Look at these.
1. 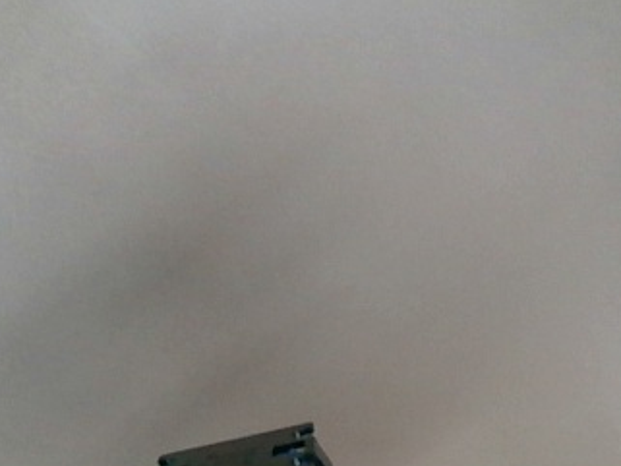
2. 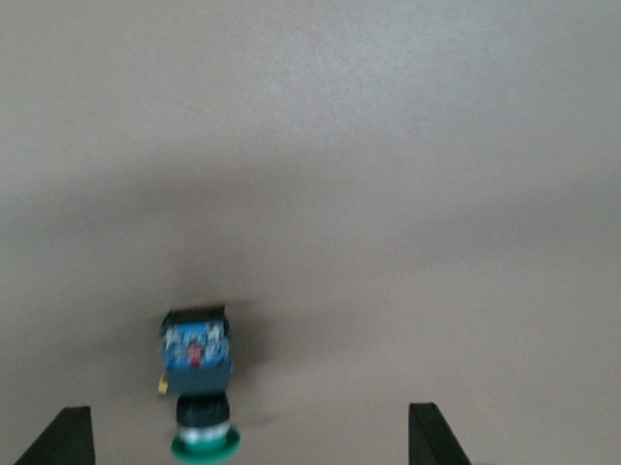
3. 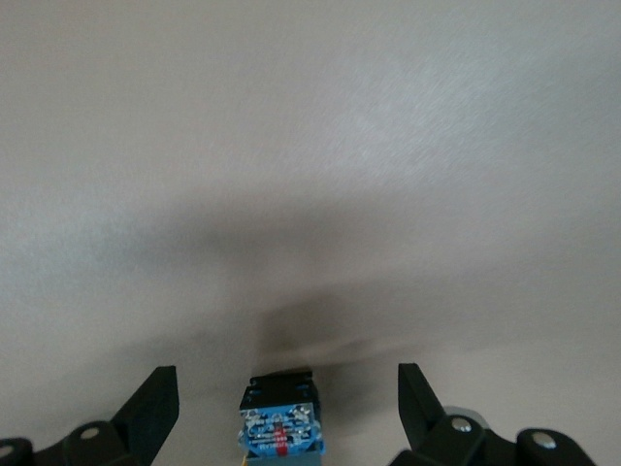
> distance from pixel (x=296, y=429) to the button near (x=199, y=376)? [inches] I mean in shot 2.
About 3.0 in.
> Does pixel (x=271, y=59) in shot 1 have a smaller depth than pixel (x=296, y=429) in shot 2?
No.
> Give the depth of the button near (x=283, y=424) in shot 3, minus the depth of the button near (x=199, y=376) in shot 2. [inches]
-4.7 in.
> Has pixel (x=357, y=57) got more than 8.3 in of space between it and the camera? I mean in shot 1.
Yes.
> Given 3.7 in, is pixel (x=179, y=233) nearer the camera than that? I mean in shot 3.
No.
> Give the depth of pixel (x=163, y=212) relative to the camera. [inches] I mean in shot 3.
About 7.1 in.
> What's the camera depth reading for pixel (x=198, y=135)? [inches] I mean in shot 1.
About 16.7 in.
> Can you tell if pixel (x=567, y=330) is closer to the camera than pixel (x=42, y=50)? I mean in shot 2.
No.
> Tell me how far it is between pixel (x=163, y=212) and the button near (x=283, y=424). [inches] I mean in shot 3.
About 4.4 in.
